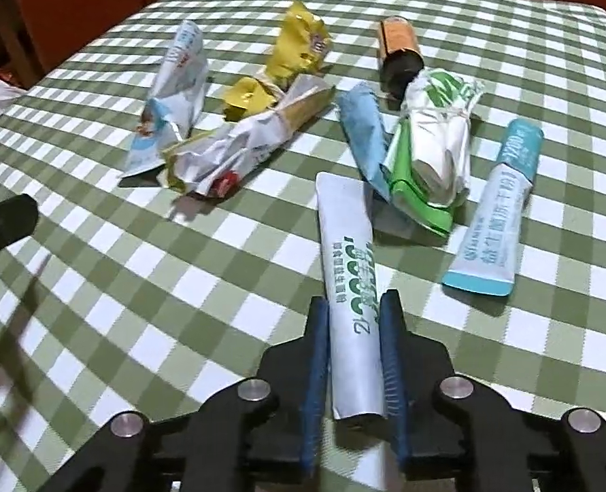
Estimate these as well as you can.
[request] is the camera less than 0.3m away from the green checked tablecloth at <585, 321>
[reply] yes
[request] is the camera less than 0.1m away from the teal-and-white tube at <497, 225>
[reply] no
[request] is the camera less than 0.13m away from the brown bottle at <398, 49>
[reply] no
[request] is the camera less than 0.28m away from the rolled green-and-white wrapper at <432, 151>
[reply] yes
[request] is the camera less than 0.1m away from point <575, 145>
[reply] no
[request] is the camera less than 0.6m away from point <139, 49>
[reply] yes
[request] Calculate the distance from the brown bottle at <398, 49> to the rolled green-and-white wrapper at <432, 151>. Use m.
[reply] Best guess: 0.093m.
[request] If you measured straight from the teal-and-white tube at <497, 225> to the green checked tablecloth at <585, 321> with a ruler, what would you get, in m?
[reply] Roughly 0.048m in a straight line.
